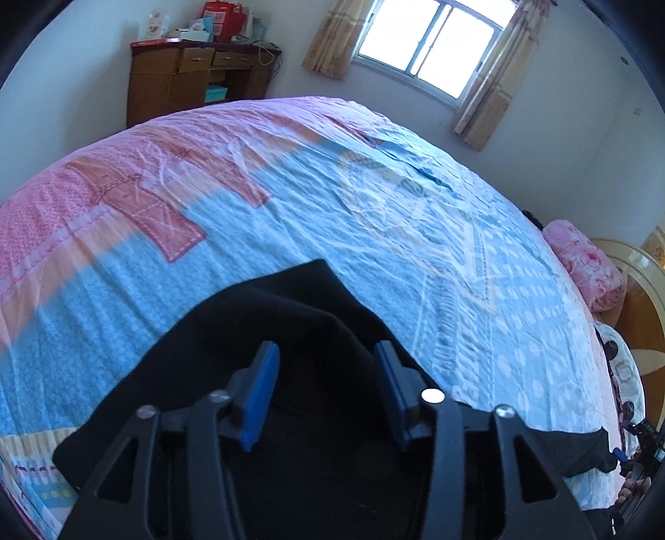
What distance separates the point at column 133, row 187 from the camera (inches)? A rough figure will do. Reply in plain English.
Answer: The distance between the lens and the point at column 133, row 187 is 8 inches.
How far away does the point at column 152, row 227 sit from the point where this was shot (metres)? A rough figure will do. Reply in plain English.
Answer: The range from the camera to the point at column 152, row 227 is 0.18 metres.
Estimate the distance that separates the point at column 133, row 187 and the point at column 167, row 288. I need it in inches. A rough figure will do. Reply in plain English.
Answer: From the point at column 133, row 187 to the point at column 167, row 288 it is 5 inches.
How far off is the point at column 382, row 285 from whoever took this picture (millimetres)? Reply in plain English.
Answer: The camera sees the point at column 382, row 285 at a depth of 255 millimetres.
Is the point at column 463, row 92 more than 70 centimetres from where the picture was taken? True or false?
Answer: True
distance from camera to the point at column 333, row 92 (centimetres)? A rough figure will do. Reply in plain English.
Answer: Relative to the camera, the point at column 333, row 92 sits at a depth of 167 centimetres.
